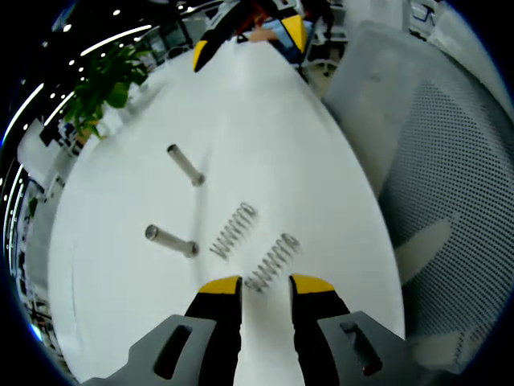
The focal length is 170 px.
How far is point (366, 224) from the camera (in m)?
0.130
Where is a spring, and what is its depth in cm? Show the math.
Pixel: (239, 223)
Edge pixels: (225, 224), (242, 237)
Size in the image = √((242 - 225)² + (237 - 224)²) = 21 px
Real size ≈ 2.0 cm
Depth = focal length × real size / size in the image = 170 × 2.0 / 21 = 16.2 cm
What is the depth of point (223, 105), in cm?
26.3
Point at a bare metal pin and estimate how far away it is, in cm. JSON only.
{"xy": [197, 178], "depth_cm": 18.1}
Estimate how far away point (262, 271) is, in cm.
13.0
